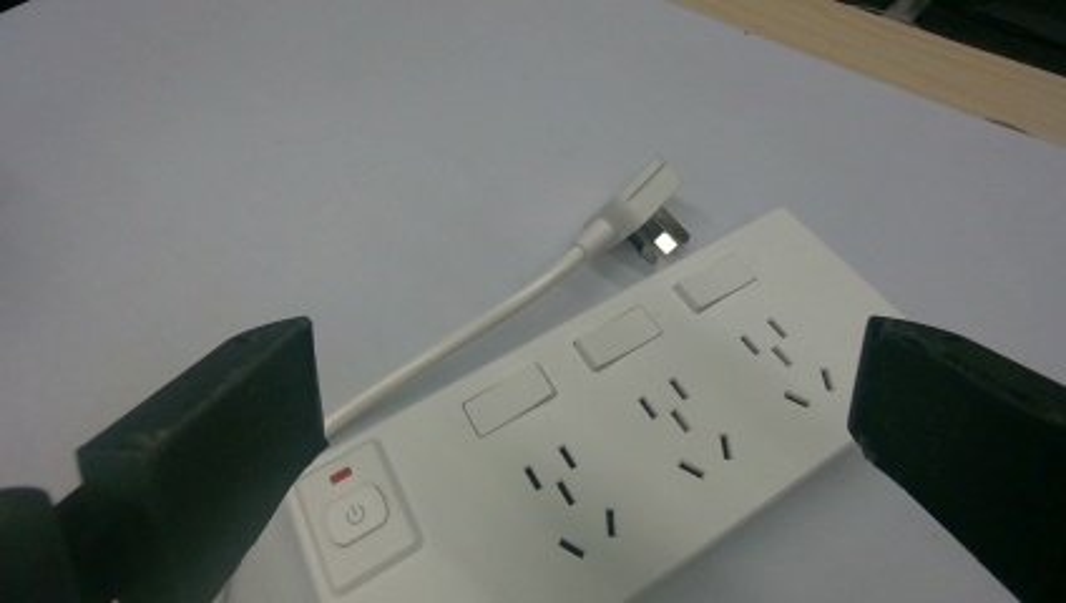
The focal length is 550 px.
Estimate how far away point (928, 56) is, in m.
0.32
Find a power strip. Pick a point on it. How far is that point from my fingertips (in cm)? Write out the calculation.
Where the fingertips would meet: at (575, 332), depth ≈ 11.2 cm
Power strip: at (541, 488), depth ≈ 16.7 cm
Forward = object depth - fingertip depth = 16.7 - 11.2 = 5.5 cm
Right of the fingertips ≈ -0.6 cm
Down from the fingertips ≈ 5.1 cm
Distance = sqrt(forward^2 + right^2 + down^2) = sqrt(5.5^2 + (-0.6)^2 + 5.1^2) = 7.5 cm
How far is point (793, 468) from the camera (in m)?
0.17
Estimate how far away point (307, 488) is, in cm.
16.9
